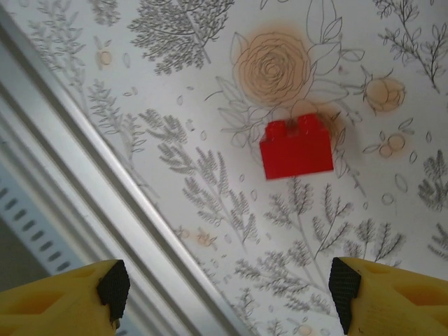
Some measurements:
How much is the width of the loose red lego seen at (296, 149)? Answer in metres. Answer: 0.03 metres
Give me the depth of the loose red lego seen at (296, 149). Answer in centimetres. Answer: 12 centimetres
